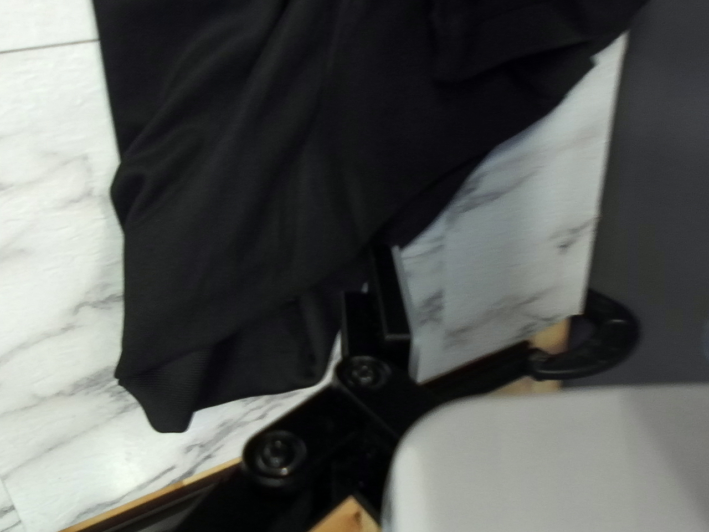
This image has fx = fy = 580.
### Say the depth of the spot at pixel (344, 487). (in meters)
Maybe 0.105 m.

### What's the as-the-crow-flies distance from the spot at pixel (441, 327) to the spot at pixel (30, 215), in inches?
11.6 in

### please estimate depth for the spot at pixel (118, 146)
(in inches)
Its depth is about 10.8 in.

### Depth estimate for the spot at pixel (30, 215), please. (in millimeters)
Roughly 270 mm from the viewpoint.

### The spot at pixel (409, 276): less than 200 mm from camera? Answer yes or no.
no

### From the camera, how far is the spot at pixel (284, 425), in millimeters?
Maybe 100 mm.

